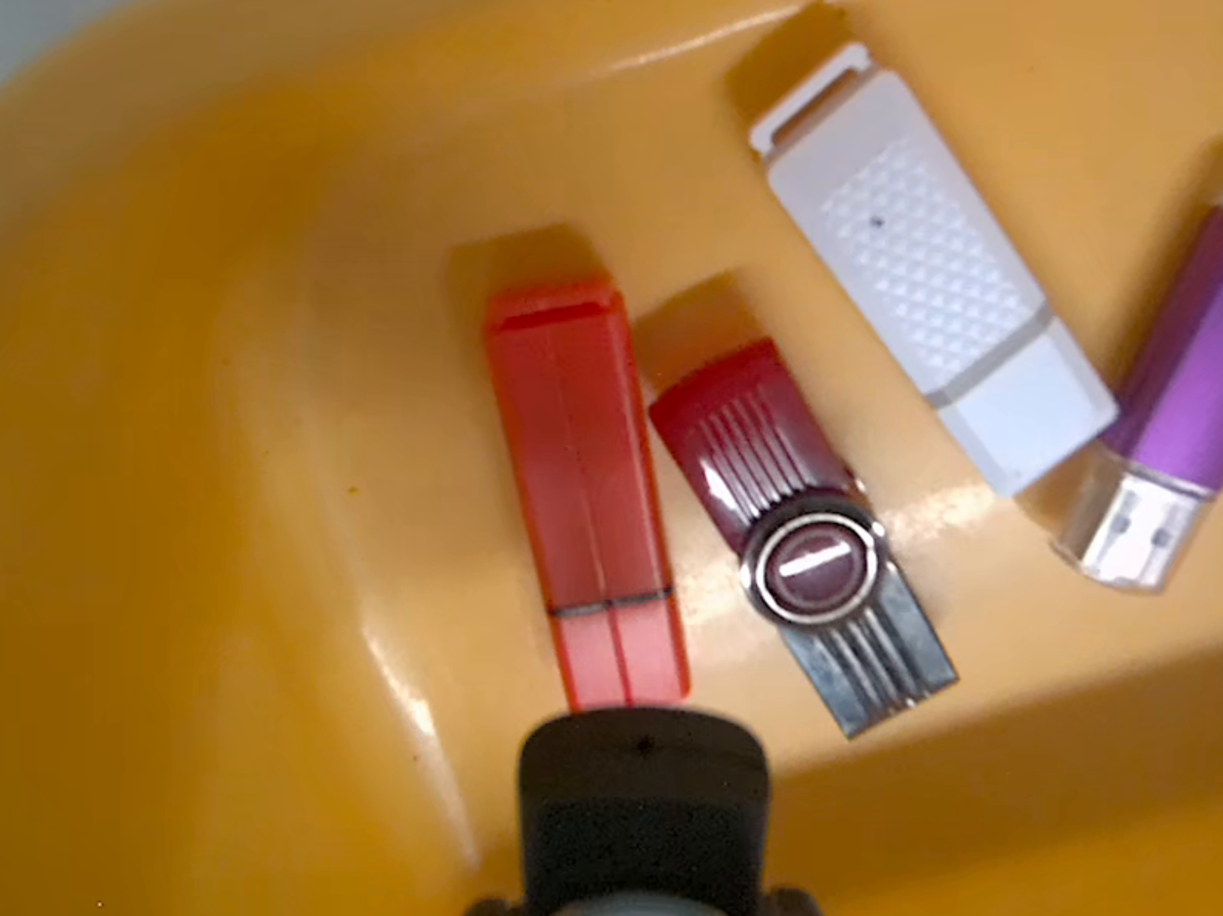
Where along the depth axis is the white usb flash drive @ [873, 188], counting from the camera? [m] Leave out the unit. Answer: 0.116
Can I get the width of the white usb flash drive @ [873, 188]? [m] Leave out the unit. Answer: 0.018
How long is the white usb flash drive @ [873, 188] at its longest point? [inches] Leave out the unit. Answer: 2.2
